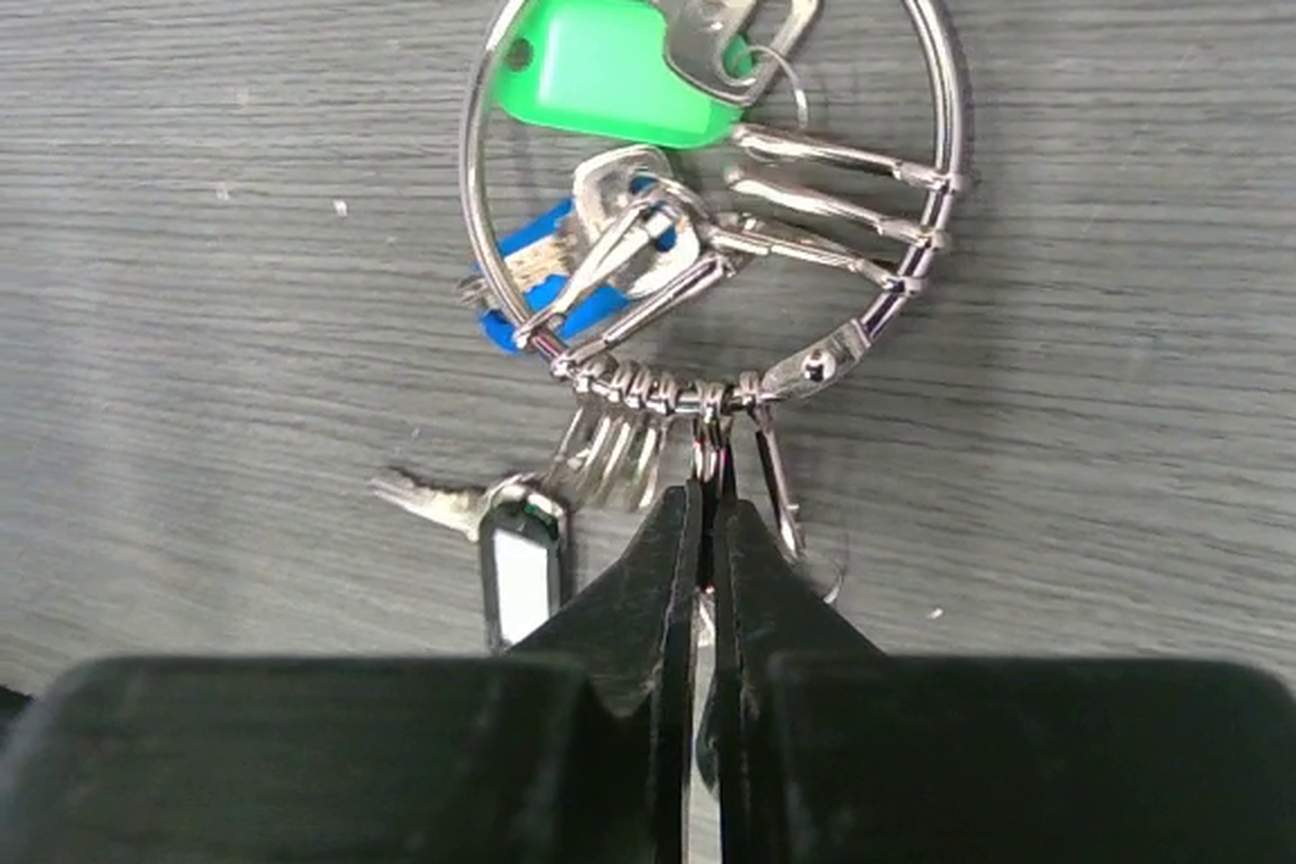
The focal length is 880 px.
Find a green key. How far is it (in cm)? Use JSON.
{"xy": [588, 70], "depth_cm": 14.6}
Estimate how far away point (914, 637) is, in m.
0.160
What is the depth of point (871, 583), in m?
0.160
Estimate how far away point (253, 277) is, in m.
0.199
